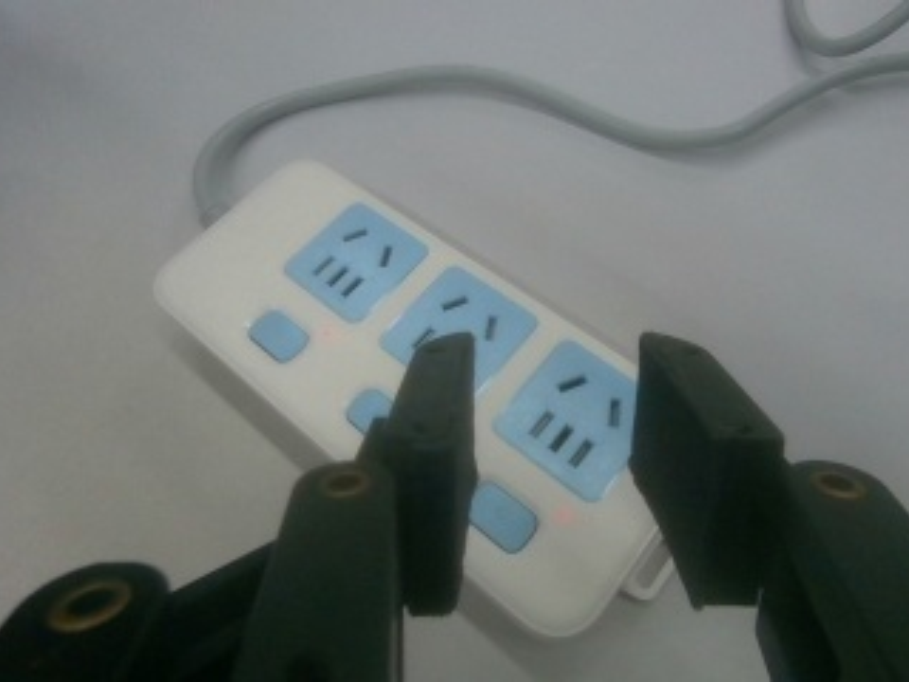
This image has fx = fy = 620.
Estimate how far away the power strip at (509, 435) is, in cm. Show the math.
Physical span ~ 17.4 cm
Edges: (243, 202), (666, 573)
Span in the image = sqrt((666 - 243)**2 + (573 - 202)**2) = 563 px
Depth = focal length * physical span / span in the image = 620 * 17.4 / 563 = 19.2 cm
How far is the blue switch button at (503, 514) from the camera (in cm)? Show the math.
Physical span ~ 1.1 cm
Edges: (488, 535), (516, 499)
Span in the image = sqrt((516 - 488)**2 + (535 - 499)**2) = 46 px
Depth = focal length * physical span / span in the image = 620 * 1.1 / 46 = 14.8 cm
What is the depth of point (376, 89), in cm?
26.5
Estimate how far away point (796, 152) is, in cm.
24.0
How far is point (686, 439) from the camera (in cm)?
8.0
